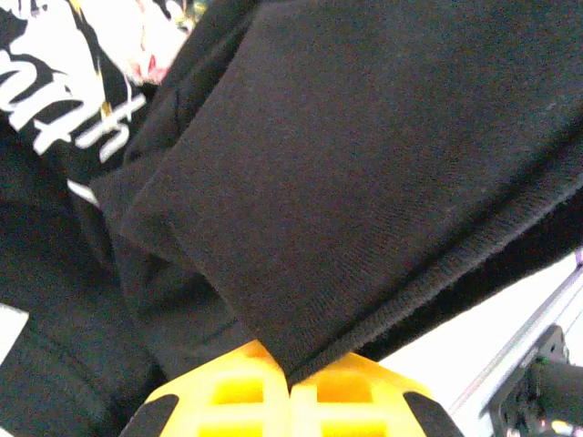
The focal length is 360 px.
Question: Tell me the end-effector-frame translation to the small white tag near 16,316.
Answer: 10.4 centimeters to the left / 2.1 centimeters down / 3.8 centimeters forward

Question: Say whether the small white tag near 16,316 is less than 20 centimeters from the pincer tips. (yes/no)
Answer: yes

